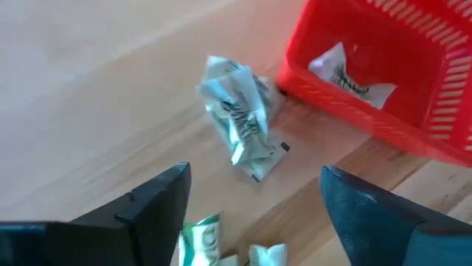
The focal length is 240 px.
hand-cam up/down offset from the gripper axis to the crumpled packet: Up by 0.6 in.
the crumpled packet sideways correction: Left by 0.3 in.
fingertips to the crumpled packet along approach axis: 1.7 in.
